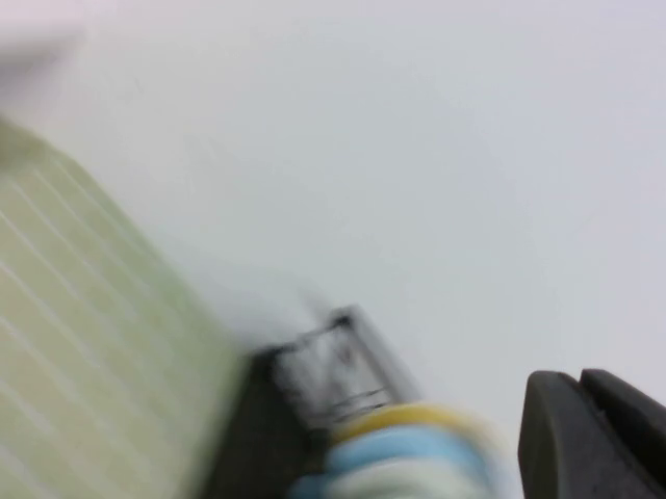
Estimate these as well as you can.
| pixel (488, 250) distance to camera (cm) | 68.5 |
| depth reading for pixel (378, 229) (cm) | 68.7 |
| range to pixel (341, 315) (cm) | 71.8 |
| pixel (508, 108) depth (from camera) (cm) | 64.6 |
